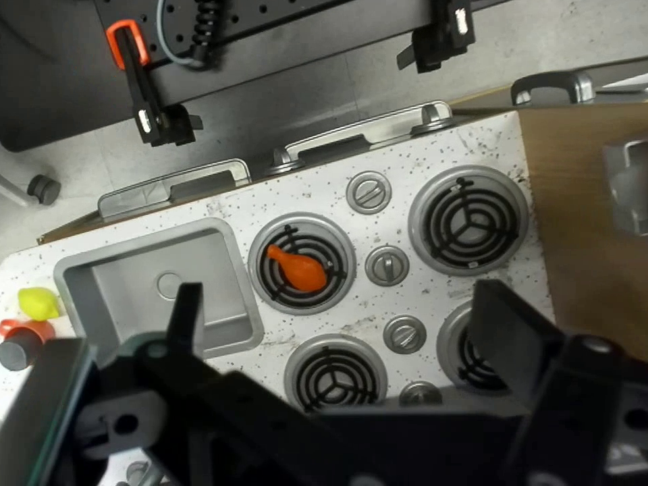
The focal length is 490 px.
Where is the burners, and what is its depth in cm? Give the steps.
Pixel: (469, 220)
Endpoints: (411, 241), (524, 199)
Apparent span = √((524 - 411)² + (241 - 199)²) = 121 px
Actual span ≈ 13.7 cm
Distance = focal length · actual span / apparent span = 490 · 13.7 / 121 = 55.5 cm
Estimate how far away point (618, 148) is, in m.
0.35
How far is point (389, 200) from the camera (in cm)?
59.5
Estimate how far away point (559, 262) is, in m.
0.56
